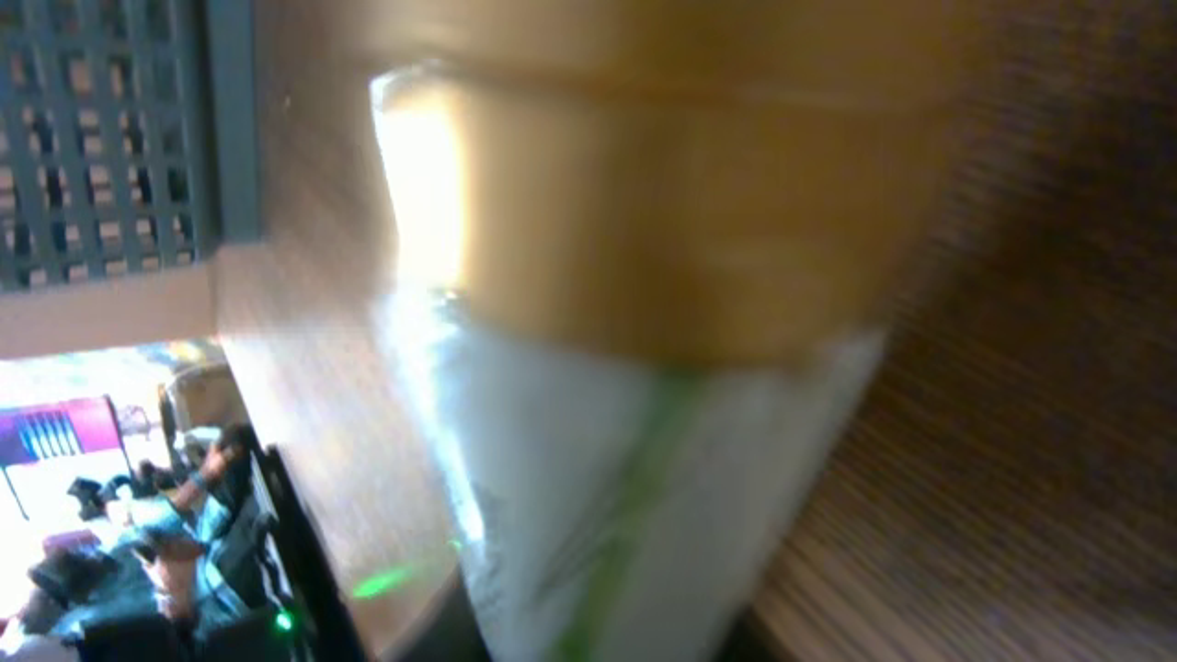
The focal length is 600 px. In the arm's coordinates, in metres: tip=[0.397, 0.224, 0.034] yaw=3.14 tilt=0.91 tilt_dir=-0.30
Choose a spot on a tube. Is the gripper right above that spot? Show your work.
Tube: at (607, 480)
Where the gripper would land: (731, 482)
Gap right in the image ≈ -0.024 m
Gap up in the image ≈ -0.005 m
Image right, in the arm's axes = (cos(yaw), sin(yaw)) = (cos(3.14), sin(3.14)) = (-1.000, 0.002)
Image up, in the arm's axes = (-sin(yaw), cos(yaw)) = (-0.002, -1.000)
Move = gap right × image right + gap up × image up = -0.024 × (-1.000, 0.002) + (-0.005) × (-0.002, -1.000) = (0.024, 0.005) m
New position = tip + move = (0.397, 0.224) + (0.024, 0.005) = (0.421, 0.229) m
Distance to move = √(0.024² + 0.005²) = 0.025 m
Lined up (within 0.02 m)? 0.025 ≥ 0.02, so no
